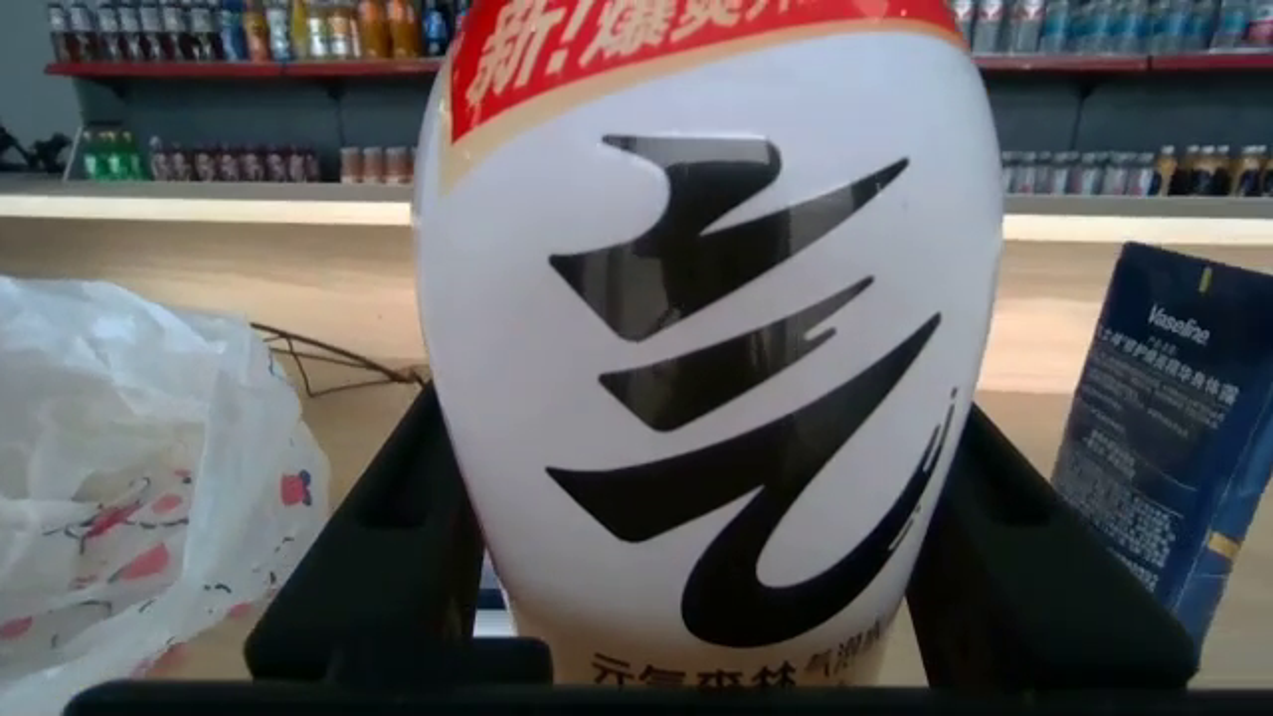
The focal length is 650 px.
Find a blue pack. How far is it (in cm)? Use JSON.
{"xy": [1164, 458], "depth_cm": 24.1}
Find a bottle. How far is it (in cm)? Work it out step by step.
Position in the image: (705, 460)
Endpoints: (430, 355), (985, 339)
Size in the image = sqrt((985 - 430)**2 + (355 - 339)**2) = 555 px
Real size ~ 6.1 cm
Depth = focal length * real size / size in the image = 650 * 6.1 / 555 = 7.1 cm
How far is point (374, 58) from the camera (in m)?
1.773
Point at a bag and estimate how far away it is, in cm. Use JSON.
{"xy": [166, 464], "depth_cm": 43.5}
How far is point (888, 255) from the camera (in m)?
0.061
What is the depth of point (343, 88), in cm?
192.2
